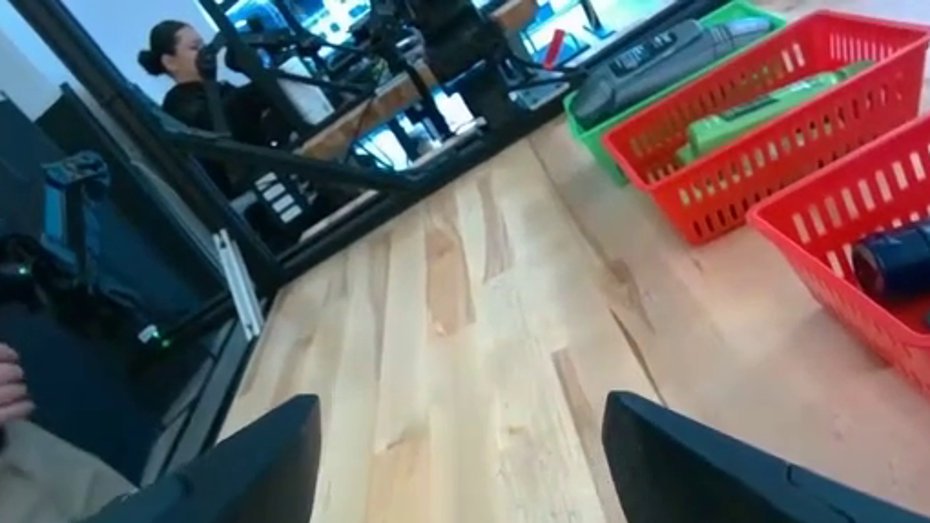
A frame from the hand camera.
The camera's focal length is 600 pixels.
Is the TCP nearer the red basket at column 706, row 192 or the green basket at column 593, row 135?
The nearer one: the red basket.
